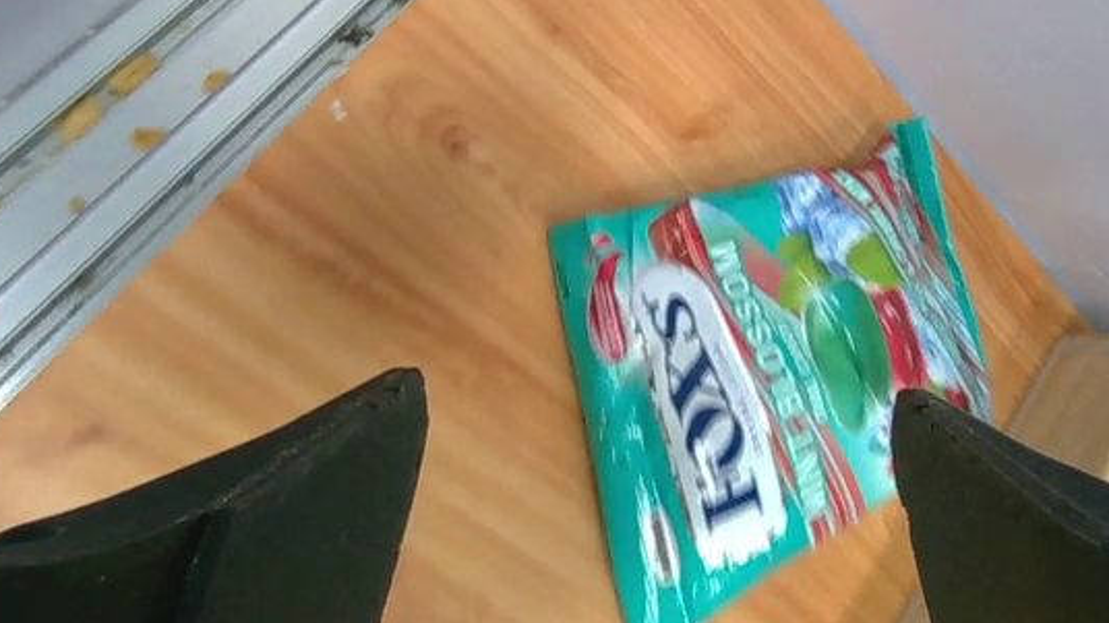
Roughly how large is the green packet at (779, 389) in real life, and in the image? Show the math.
Real span ≈ 12.4 cm
Edges: (727, 190), (819, 543)
Apparent span = √((819 − 727)² + (543 − 190)²) = 365 px
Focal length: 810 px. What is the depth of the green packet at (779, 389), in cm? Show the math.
Distance from the camera = focal length × real span ÷ apparent span = 810 × 12.4 ÷ 365 = 27.5 cm
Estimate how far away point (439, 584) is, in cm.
23.2
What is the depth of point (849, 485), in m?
0.277
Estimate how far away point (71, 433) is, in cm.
19.3
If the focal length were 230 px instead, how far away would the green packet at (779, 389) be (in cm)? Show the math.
Distance from the camera = focal length × real span ÷ apparent span = 230 × 12.4 ÷ 365 = 7.8 cm
